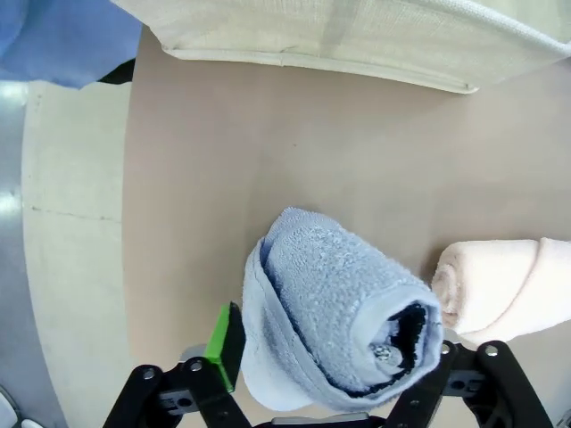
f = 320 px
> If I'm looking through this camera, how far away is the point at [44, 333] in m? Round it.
1.3 m
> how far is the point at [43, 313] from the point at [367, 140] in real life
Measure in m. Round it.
1.7 m
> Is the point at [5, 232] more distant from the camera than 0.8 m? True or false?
True
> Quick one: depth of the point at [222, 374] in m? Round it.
0.1 m
